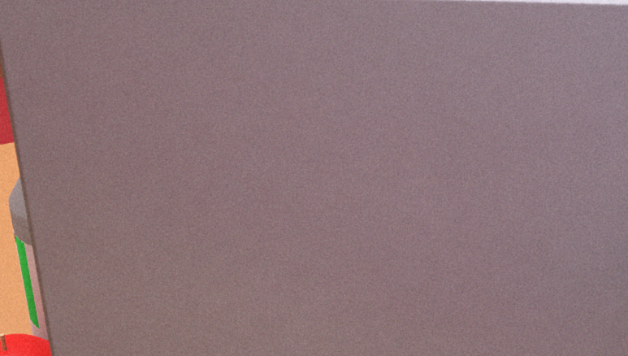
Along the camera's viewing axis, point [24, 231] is 50.4 centimeters out.
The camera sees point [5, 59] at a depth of 22.7 centimeters.
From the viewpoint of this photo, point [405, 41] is 21.3 centimeters away.
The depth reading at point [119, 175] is 23.9 centimeters.
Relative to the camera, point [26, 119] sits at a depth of 23.4 centimeters.
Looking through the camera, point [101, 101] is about 22.9 centimeters away.
